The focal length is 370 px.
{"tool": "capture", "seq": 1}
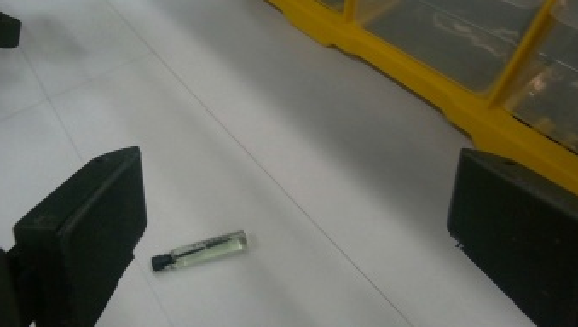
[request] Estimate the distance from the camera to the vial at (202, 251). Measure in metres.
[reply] 0.200 m.
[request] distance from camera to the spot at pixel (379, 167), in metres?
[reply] 0.240 m.
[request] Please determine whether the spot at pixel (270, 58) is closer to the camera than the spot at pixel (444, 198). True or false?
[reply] False.
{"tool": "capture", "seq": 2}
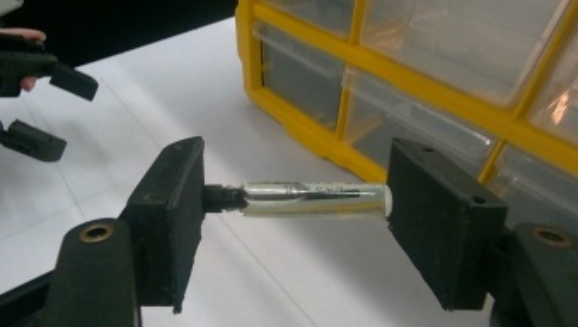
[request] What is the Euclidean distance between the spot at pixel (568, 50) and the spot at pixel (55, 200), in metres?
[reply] 0.376 m.
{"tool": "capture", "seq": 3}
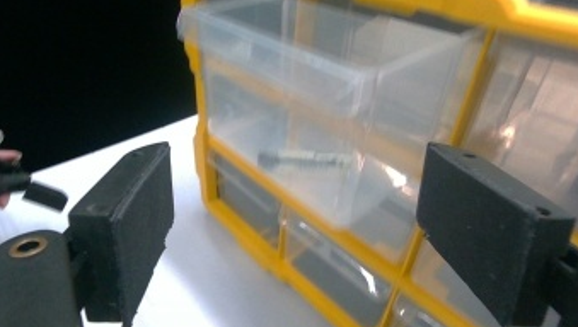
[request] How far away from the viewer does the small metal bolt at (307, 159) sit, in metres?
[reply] 0.177 m.
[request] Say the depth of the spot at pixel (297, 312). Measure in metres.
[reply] 0.380 m.
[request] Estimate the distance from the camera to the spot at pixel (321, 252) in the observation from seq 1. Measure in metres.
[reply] 0.208 m.
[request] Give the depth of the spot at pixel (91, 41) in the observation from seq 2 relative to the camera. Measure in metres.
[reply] 1.169 m.
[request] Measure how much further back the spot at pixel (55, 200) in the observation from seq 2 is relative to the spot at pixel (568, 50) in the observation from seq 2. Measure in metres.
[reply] 0.131 m.
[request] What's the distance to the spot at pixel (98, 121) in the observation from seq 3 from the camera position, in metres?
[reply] 1.417 m.
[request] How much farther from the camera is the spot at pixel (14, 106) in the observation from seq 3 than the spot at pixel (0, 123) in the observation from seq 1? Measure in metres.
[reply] 0.915 m.
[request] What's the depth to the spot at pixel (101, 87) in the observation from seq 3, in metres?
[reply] 1.351 m.
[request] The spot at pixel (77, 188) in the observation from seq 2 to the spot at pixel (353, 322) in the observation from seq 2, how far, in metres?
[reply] 0.260 m.
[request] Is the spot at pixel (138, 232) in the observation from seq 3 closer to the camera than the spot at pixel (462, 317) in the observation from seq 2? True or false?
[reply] True.
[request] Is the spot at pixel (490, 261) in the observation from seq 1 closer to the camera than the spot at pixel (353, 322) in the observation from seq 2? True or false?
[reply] True.
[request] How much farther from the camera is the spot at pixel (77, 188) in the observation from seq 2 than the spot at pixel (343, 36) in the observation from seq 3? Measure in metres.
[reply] 0.118 m.
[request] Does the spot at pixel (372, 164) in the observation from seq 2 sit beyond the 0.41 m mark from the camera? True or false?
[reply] False.
